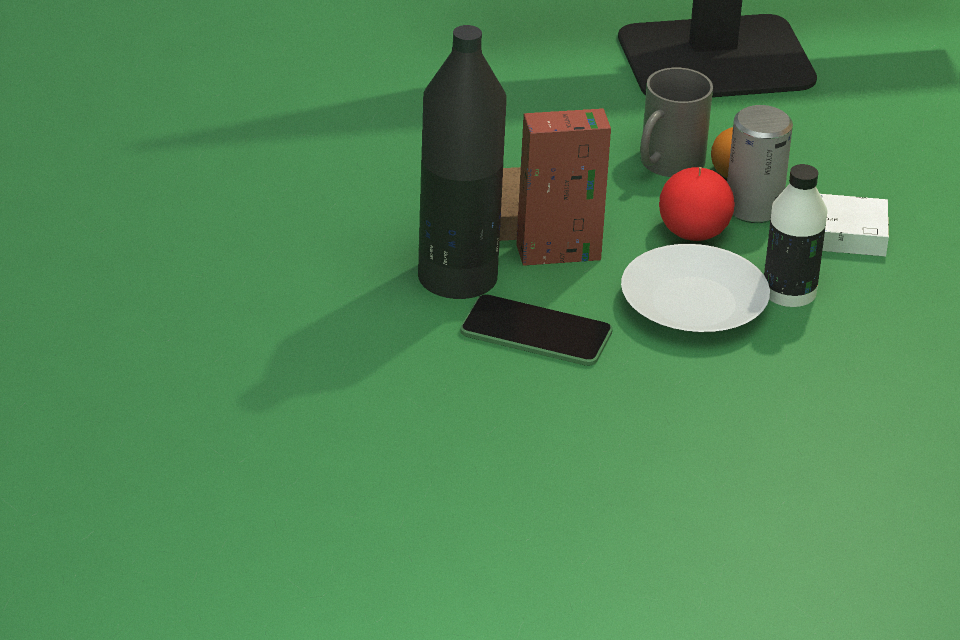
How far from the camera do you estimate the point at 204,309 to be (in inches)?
122.95

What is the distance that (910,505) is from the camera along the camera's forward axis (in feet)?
9.528

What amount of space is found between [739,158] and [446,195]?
0.372 meters

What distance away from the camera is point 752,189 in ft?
10.698

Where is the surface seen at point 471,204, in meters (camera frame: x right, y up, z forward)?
(-0.009, 0.123, 3.082)

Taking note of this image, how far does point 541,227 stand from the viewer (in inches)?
125.24

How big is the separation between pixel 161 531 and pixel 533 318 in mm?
511

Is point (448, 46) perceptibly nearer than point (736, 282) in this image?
No

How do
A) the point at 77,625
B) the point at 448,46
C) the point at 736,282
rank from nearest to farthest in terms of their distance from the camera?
the point at 77,625 → the point at 736,282 → the point at 448,46

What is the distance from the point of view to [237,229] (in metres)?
3.245

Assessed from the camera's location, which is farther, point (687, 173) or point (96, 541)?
point (687, 173)

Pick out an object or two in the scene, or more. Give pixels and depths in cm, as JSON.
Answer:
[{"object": "box", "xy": [563, 186], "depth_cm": 315.3}]

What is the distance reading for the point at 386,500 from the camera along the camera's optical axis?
9.451 feet

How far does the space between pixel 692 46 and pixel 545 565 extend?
973mm

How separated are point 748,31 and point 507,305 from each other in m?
0.661

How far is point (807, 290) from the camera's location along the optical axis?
315.8 centimetres

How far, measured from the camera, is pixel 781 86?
351.2 cm

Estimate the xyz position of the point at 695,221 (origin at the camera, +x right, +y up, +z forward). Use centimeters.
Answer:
(23.9, 10.9, 321.3)
